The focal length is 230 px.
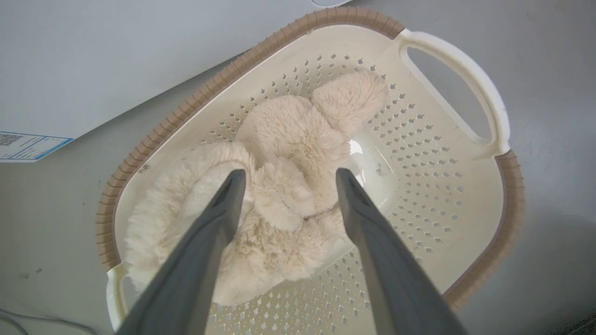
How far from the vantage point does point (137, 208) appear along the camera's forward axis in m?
0.144

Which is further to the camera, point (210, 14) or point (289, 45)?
point (210, 14)

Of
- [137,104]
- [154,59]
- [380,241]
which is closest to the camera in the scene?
[380,241]

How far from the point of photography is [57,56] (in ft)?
0.604

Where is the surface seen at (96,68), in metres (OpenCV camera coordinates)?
(-0.197, -0.092, 0.217)

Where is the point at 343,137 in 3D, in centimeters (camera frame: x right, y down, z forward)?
(4.5, -2.3, 21.3)

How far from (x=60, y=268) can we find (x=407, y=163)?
544 millimetres

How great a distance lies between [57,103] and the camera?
9.40 inches

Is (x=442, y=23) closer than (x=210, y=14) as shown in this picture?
No

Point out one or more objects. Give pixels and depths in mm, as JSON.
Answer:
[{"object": "basket", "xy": [447, 195], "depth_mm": 219}]

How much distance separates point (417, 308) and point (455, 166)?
0.639ft

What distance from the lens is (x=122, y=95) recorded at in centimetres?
27.9

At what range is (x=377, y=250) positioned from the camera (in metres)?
0.064

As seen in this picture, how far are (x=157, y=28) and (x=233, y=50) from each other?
9.9 centimetres

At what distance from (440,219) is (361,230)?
19.3 centimetres

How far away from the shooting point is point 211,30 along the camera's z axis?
23.7 cm

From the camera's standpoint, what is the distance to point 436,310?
4.9cm

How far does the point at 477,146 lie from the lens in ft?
0.568
